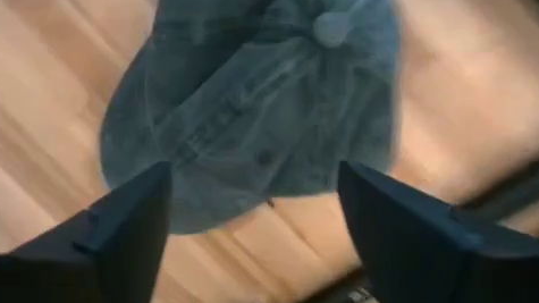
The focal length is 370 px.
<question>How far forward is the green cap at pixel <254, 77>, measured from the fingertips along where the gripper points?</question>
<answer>8.2 centimetres.</answer>
